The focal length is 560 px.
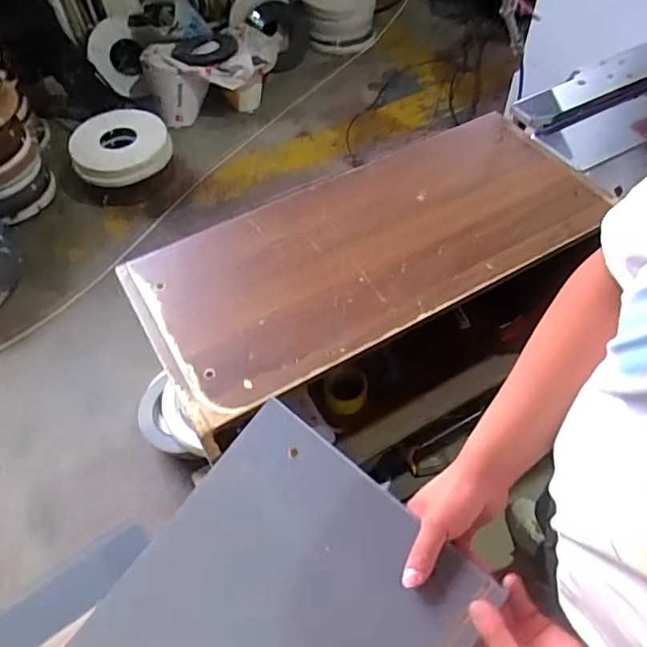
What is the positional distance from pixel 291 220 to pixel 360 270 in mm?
151

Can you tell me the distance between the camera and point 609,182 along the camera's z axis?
1197 millimetres

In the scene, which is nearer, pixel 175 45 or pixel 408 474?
pixel 408 474

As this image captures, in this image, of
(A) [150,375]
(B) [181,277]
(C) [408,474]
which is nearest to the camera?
(B) [181,277]

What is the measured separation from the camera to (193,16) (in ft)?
8.457

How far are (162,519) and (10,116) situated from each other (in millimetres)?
1697

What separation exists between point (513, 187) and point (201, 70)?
195.9 cm

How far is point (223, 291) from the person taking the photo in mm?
881

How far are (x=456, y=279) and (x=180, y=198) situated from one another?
1852 millimetres

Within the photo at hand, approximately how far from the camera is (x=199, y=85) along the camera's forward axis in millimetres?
2520

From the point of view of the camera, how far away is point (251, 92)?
8.802 ft

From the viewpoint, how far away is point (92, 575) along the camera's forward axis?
1154 mm

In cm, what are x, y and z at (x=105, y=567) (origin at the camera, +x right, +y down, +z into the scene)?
(-45.3, 50.6, 116.8)

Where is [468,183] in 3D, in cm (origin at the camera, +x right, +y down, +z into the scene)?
(26.0, -25.1, 101.3)

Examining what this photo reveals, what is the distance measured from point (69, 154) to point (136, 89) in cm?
54.8

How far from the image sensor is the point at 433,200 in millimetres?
988

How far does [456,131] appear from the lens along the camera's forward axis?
1.124 metres

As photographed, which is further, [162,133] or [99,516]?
[162,133]

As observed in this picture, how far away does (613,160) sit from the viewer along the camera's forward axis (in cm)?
115.5

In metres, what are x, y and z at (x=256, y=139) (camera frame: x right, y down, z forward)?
(-0.323, -0.887, 2.717)

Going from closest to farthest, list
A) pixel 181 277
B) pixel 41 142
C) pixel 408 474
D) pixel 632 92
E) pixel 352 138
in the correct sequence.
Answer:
pixel 181 277 < pixel 632 92 < pixel 408 474 < pixel 41 142 < pixel 352 138

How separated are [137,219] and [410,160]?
5.579 ft

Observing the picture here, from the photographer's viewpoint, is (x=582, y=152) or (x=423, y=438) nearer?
(x=582, y=152)
